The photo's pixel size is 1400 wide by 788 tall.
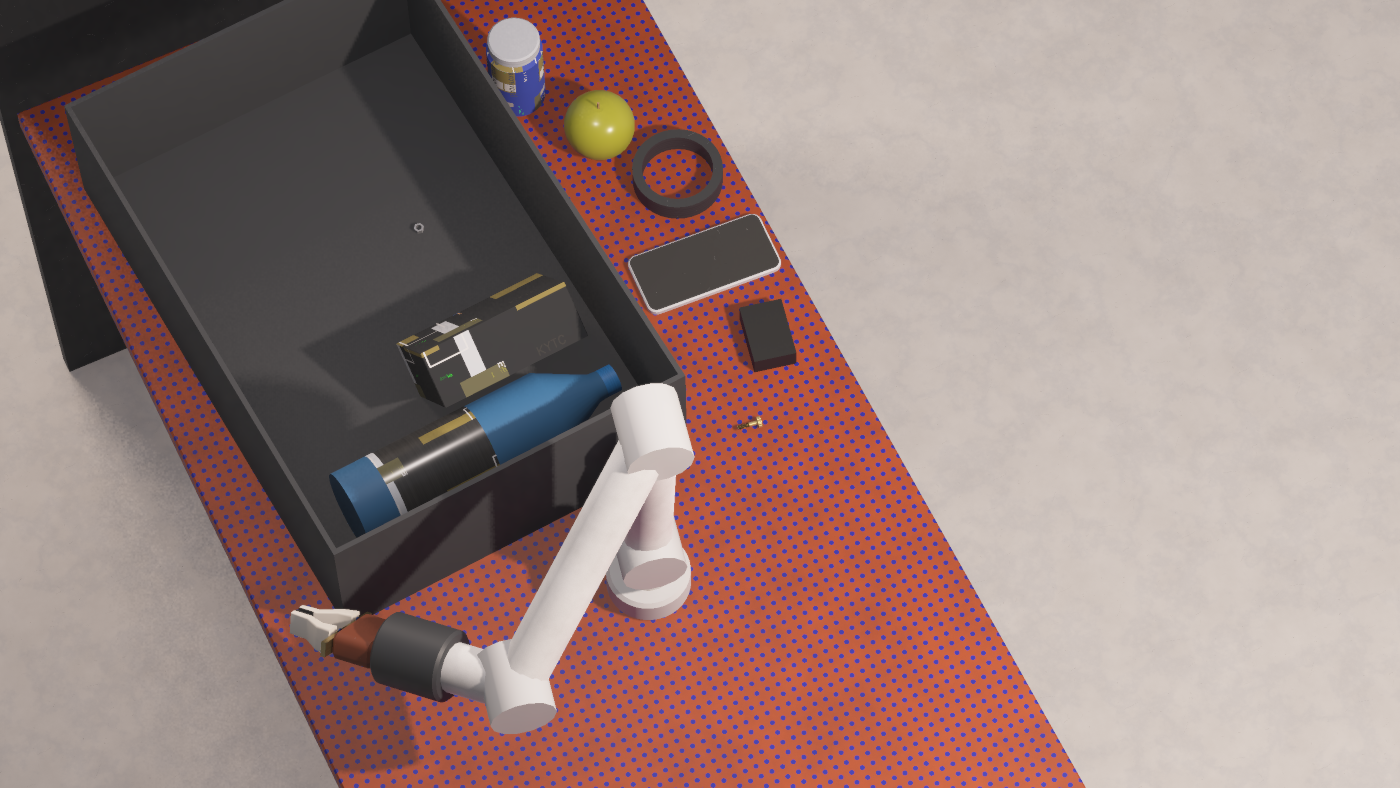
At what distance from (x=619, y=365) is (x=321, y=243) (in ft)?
1.15

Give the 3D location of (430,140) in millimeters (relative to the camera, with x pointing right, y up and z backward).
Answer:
(-290, 272, -5110)

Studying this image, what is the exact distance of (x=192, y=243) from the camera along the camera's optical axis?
5052 millimetres

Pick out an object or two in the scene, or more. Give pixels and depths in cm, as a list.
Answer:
- bottle [466, 444]: 484.0 cm
- phone [704, 264]: 503.0 cm

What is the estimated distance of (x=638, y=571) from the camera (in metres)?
4.75

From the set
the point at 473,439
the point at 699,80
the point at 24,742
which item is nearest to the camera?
the point at 473,439

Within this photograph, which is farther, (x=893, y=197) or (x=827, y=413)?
(x=893, y=197)

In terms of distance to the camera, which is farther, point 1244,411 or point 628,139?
point 1244,411

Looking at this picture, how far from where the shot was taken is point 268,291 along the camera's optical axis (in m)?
5.02

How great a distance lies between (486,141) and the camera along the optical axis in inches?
200.13

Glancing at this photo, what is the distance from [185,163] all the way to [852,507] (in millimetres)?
821

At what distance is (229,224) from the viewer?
16.611ft

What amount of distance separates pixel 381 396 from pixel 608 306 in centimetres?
25.8

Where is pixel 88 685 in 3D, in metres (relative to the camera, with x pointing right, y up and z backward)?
(-0.711, -0.339, -5.529)

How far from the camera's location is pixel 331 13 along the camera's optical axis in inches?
199.06

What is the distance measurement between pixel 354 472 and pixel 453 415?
120 mm

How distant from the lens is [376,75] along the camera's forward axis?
514.9 centimetres

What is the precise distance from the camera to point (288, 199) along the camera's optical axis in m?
5.08
